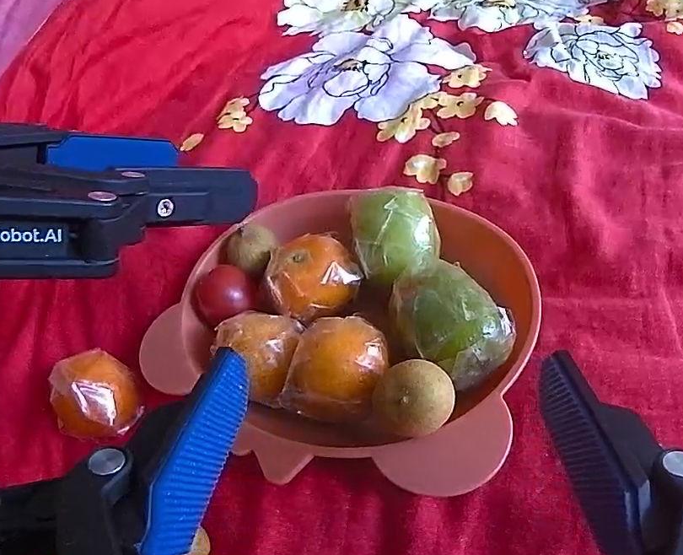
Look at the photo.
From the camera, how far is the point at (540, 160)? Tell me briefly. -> Roughly 257mm from the viewpoint.
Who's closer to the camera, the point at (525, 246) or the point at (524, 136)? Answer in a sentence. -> The point at (525, 246) is closer.
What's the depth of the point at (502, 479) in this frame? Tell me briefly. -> 158mm from the camera.
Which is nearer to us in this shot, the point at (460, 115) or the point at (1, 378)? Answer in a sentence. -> The point at (1, 378) sits closer.
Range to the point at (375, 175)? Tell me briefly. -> About 281mm from the camera.
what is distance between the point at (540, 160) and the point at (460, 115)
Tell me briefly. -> roughly 60mm
